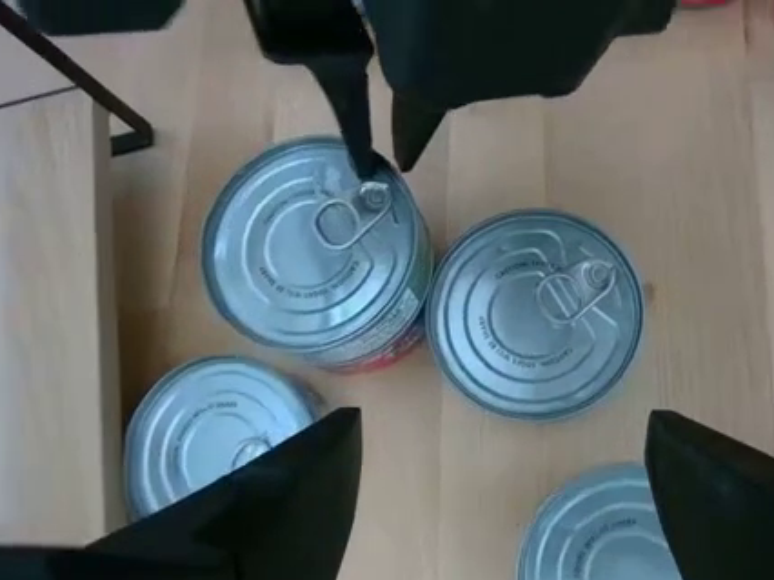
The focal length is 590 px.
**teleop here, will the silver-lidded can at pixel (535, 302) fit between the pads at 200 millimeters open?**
Yep.

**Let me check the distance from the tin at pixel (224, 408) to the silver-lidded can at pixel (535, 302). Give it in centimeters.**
14

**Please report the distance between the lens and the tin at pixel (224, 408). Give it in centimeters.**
25

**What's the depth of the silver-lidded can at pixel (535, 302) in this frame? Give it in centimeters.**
24

